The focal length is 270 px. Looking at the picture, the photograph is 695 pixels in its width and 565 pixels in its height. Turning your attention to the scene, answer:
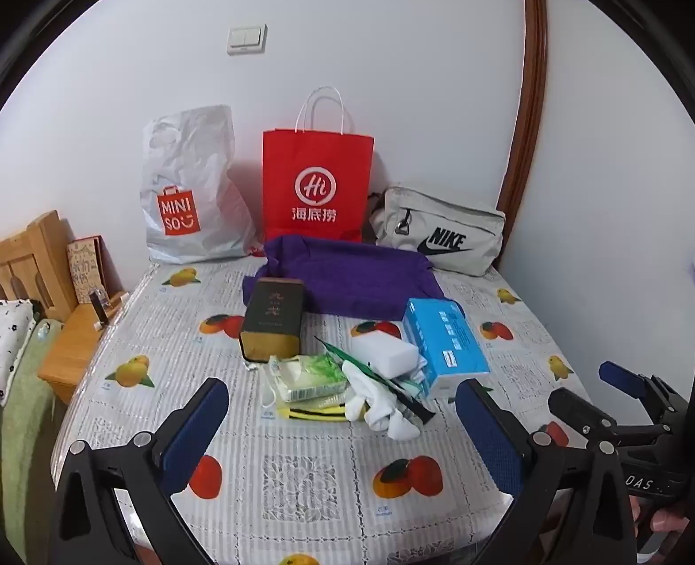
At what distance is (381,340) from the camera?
349 mm

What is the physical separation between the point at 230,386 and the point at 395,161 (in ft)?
2.115

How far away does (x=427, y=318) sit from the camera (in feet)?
1.289

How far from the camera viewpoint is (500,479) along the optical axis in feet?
0.198

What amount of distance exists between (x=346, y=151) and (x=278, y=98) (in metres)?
0.235

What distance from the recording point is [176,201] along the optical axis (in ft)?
1.382

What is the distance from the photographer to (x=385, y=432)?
0.288m

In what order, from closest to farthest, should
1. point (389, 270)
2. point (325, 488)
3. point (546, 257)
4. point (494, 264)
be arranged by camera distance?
point (325, 488)
point (389, 270)
point (546, 257)
point (494, 264)

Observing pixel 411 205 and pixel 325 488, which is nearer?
pixel 325 488

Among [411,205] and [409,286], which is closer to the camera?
[409,286]

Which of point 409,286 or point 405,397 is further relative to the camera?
point 409,286

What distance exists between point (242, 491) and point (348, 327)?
0.295 meters

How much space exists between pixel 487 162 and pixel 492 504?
846 millimetres

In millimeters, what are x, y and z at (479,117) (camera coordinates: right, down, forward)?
(385, -489, 620)

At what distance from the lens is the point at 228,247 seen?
53.1 centimetres

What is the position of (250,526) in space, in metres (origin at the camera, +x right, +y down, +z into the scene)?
(-0.094, 0.235, 0.170)

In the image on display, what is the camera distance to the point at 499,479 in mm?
61

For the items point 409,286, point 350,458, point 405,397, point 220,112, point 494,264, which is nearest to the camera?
point 350,458

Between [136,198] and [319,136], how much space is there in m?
0.532

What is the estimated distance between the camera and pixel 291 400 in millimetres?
263

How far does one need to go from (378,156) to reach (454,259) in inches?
12.84

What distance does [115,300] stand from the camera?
0.622 m

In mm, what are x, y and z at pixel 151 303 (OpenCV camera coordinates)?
(-365, 33, 410)
